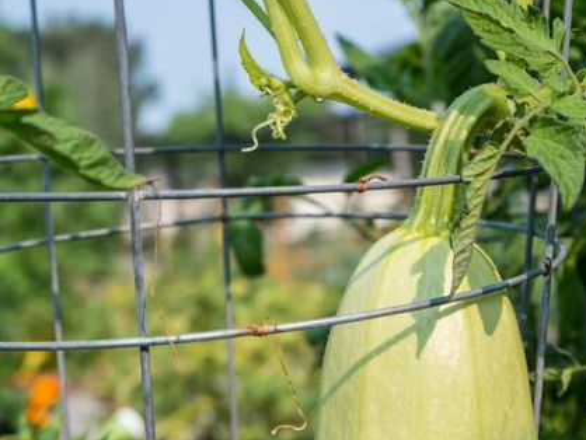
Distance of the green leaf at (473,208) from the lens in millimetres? about 707 mm
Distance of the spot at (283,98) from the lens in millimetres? about 774 mm
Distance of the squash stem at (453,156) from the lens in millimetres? about 762 mm
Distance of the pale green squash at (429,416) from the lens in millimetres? about 735 mm
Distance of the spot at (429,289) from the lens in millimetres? about 747 mm
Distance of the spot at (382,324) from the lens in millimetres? about 751 mm
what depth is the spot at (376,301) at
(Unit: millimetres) about 755 mm
